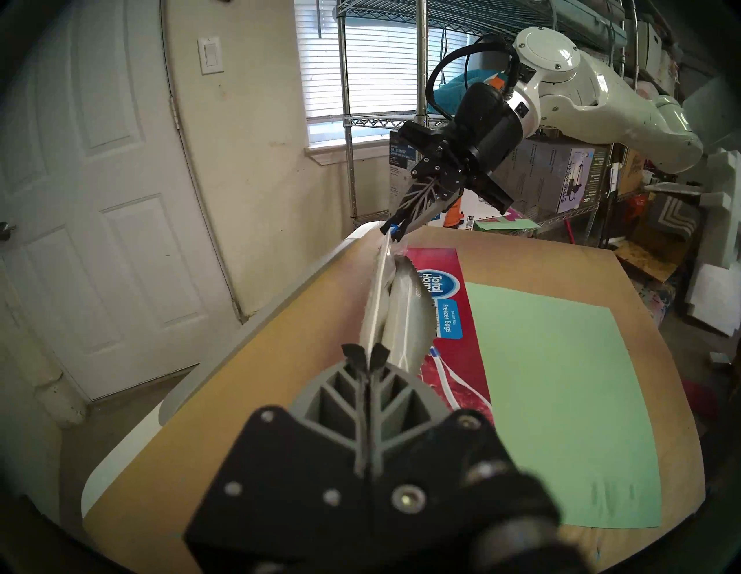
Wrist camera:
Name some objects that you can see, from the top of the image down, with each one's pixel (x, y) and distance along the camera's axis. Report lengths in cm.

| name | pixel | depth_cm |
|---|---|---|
| white light switch | [210, 54] | 71.7 |
| white window blind | [381, 57] | 103.5 |
| metal wire shelf | [390, 122] | 82.1 |
| cardboard box | [403, 157] | 86.9 |
| cardboard box | [560, 175] | 108.0 |
| cardboard box | [631, 176] | 134.8 |
| metal wire shelf | [383, 215] | 122.0 |
| metal wire shelf | [545, 223] | 114.4 |
| green paper sheet | [521, 224] | 98.3 |
| red freezer bag box | [454, 367] | 26.3 |
| green paper sheet | [569, 410] | 21.6 |

